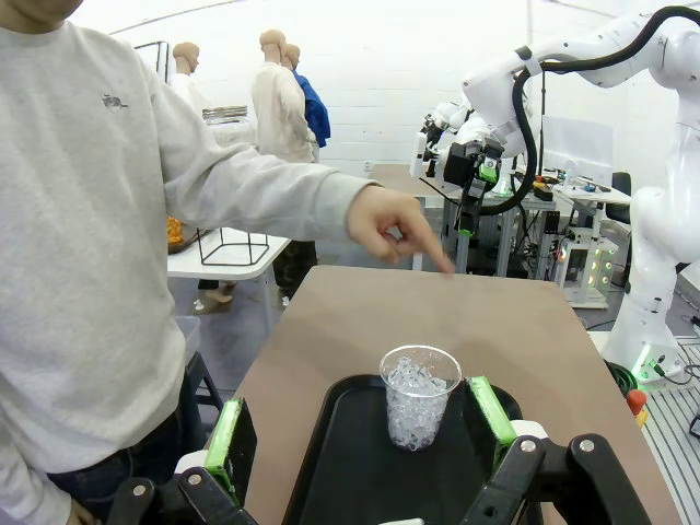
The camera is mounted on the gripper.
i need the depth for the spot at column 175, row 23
The camera is separated from the spot at column 175, row 23 by 3.217 m.
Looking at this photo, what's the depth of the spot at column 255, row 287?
The camera sees the spot at column 255, row 287 at a depth of 2.688 m.
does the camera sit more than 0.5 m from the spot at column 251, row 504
No.
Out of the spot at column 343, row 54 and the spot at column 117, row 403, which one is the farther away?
Given the spot at column 343, row 54 and the spot at column 117, row 403, the farther one from the lens is the spot at column 343, row 54.
